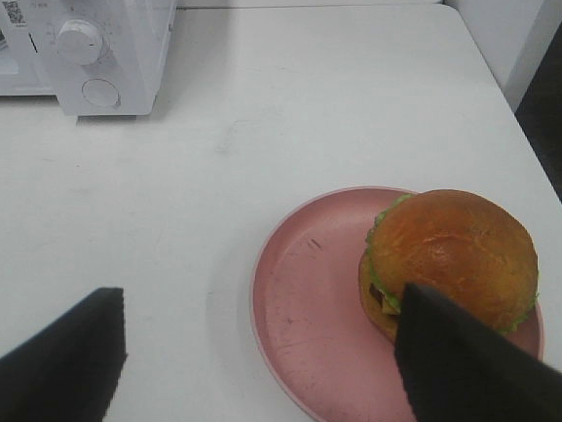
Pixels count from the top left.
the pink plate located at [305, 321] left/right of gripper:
right
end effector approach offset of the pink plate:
8.3 in
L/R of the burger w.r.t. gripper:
right
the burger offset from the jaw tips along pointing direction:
6.3 in
